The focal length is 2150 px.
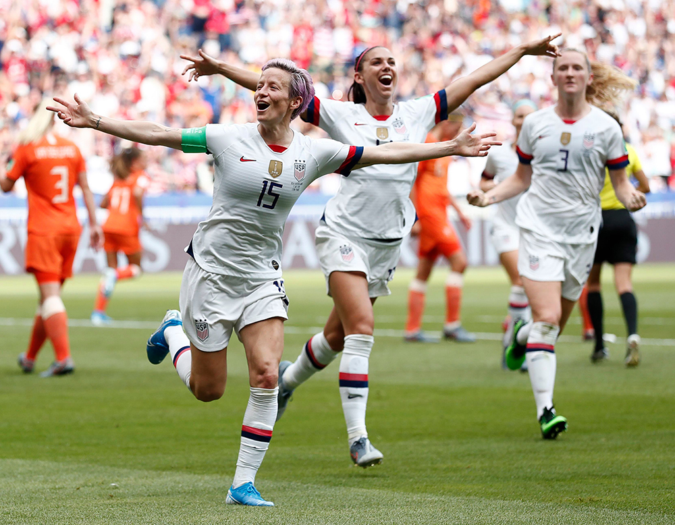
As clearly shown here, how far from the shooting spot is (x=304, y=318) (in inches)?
1185

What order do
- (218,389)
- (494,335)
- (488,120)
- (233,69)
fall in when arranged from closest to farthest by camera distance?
1. (218,389)
2. (233,69)
3. (494,335)
4. (488,120)

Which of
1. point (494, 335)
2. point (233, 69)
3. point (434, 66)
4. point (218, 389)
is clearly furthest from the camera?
point (434, 66)

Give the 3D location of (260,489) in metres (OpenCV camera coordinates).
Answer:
(-0.38, 1.12, 10.53)

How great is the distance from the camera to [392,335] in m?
26.5

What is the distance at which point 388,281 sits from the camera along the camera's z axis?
44.5ft

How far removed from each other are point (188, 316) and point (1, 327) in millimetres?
18260

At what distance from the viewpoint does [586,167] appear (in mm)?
14430

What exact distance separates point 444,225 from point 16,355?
5569 millimetres

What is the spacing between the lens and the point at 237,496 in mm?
9750

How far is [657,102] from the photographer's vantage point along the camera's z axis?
61.9 metres

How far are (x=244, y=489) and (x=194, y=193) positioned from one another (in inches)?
1647

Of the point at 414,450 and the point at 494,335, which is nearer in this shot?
the point at 414,450

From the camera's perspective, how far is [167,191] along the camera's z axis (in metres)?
51.9

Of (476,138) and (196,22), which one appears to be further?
(196,22)

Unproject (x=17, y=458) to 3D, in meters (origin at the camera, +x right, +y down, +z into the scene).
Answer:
(-1.79, 1.10, 11.99)

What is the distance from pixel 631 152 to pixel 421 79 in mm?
41169

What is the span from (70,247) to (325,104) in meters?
7.03

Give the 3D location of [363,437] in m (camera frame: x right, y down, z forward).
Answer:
(0.14, 0.95, 11.58)

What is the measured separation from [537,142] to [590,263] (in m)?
0.92

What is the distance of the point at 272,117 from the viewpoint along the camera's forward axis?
398 inches

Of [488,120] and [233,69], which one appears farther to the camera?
[488,120]

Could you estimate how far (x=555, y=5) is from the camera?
68.9m
